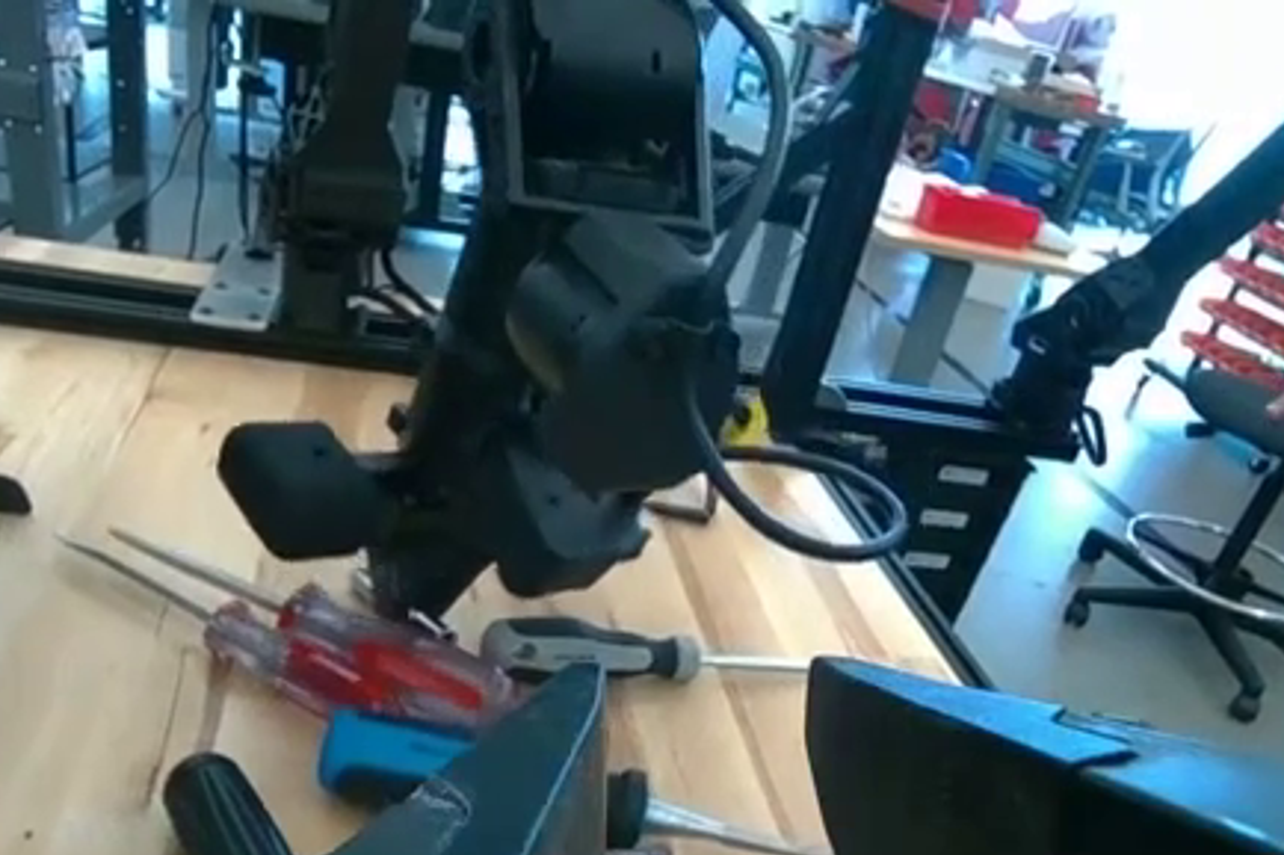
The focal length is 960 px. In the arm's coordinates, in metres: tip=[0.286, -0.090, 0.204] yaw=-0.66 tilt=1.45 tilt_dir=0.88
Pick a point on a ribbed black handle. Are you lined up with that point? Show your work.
Ribbed black handle: pixel (226, 829)
Spot straight below the gripper: below the image
Gap right in the image ~ -0.104 m
Gap up in the image ~ 0.142 m
Image right, in the arm's axes = (cos(yaw), sin(yaw)) = (cos(-0.66), sin(-0.66)) = (0.790, -0.613)
Image up, in the arm's axes = (-sin(yaw), cos(yaw)) = (0.613, 0.790)
Move = gap right * image right + gap up * image up = -0.104 * (0.790, -0.613) + 0.142 * (0.613, 0.790) = (0.005, 0.176) m
New position = tip + move = (0.286, -0.090) + (0.005, 0.176) = (0.291, 0.086) m
Length of the move = sqrt(0.005**2 + 0.176**2) = 0.176 m
Lined up (within 0.02 m)? 0.176 >= 0.02, so no
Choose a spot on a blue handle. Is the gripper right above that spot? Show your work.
Blue handle: pixel (386, 752)
Spot straight below the gripper: below the image
Gap right in the image ~ -0.063 m
Gap up in the image ~ 0.193 m
Image right, in the arm's axes = (cos(yaw), sin(yaw)) = (cos(-0.66), sin(-0.66)) = (0.790, -0.613)
Image up, in the arm's axes = (-sin(yaw), cos(yaw)) = (0.613, 0.790)
Move = gap right * image right + gap up * image up = -0.063 * (0.790, -0.613) + 0.193 * (0.613, 0.790) = (0.069, 0.191) m
New position = tip + move = (0.286, -0.090) + (0.069, 0.191) = (0.355, 0.101) m
Length of the move = sqrt(0.069**2 + 0.191**2) = 0.203 m
Lined up (within 0.02 m)? 0.203 >= 0.02, so no
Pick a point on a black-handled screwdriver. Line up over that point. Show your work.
Black-handled screwdriver: pixel (531, 646)
Spot straight below the gripper: below the image
Gap right in the image ~ -0.016 m
Gap up in the image ~ 0.270 m
Image right, in the arm's axes = (cos(yaw), sin(yaw)) = (cos(-0.66), sin(-0.66)) = (0.790, -0.613)
Image up, in the arm's axes = (-sin(yaw), cos(yaw)) = (0.613, 0.790)
Move = gap right * image right + gap up * image up = -0.016 * (0.790, -0.613) + 0.270 * (0.613, 0.790) = (0.153, 0.223) m
New position = tip + move = (0.286, -0.090) + (0.153, 0.223) = (0.439, 0.133) m
Length of the move = sqrt(0.153**2 + 0.223**2) = 0.270 m
Lined up before the move (within 0.02 m)? 0.270 >= 0.02, so no
